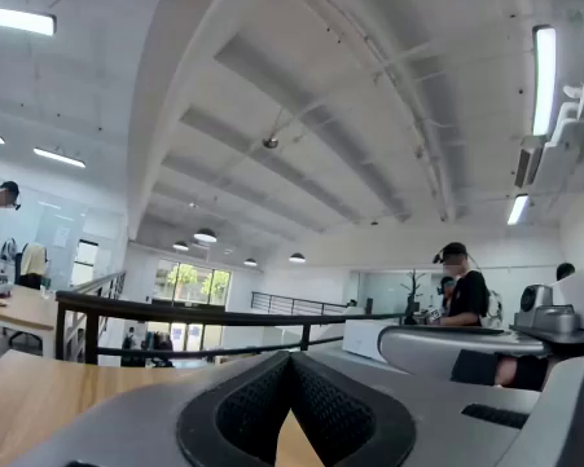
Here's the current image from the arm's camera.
20 m — is the point at column 297, row 278 closer than that to the camera? (yes/no) Yes
Need depth of the point at column 455, row 146 from the camera. [metres] Round it. Tell me briefly. It's roughly 2.6 m from the lens.
Depth comparison between the point at column 460, row 164 and the point at column 223, row 185: which is farther? Tell me briefly. The point at column 223, row 185.
From the camera, how far is the point at column 257, row 273 (metres)? Round it. Tell me briefly. Around 7.2 m.
Which is farther from the spot the photo was taken from, the point at column 216, row 195 or the point at column 390, row 153? Tell me briefly. The point at column 216, row 195, I'd say.
